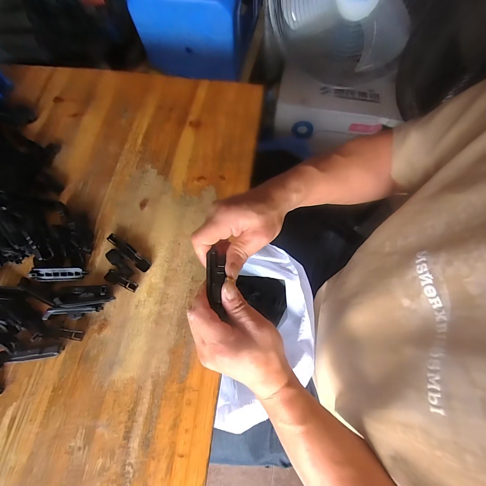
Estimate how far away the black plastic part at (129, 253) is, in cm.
39.0
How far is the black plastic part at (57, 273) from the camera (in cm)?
37.3
